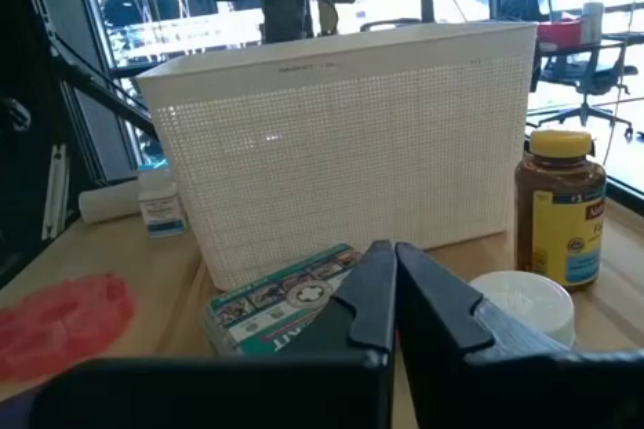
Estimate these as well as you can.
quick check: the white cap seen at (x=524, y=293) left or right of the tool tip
Right.

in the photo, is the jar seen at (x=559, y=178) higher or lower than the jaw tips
Higher.

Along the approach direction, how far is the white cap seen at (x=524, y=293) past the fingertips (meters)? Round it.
0.08 meters.

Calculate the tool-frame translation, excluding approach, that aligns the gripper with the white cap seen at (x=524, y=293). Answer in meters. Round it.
Right by 0.07 meters and down by 0.07 meters.

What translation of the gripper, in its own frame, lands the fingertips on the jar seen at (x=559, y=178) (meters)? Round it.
Right by 0.15 meters, down by 0.07 meters and forward by 0.24 meters.

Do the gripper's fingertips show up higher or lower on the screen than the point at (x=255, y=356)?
Higher.

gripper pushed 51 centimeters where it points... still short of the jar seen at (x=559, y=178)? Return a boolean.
False

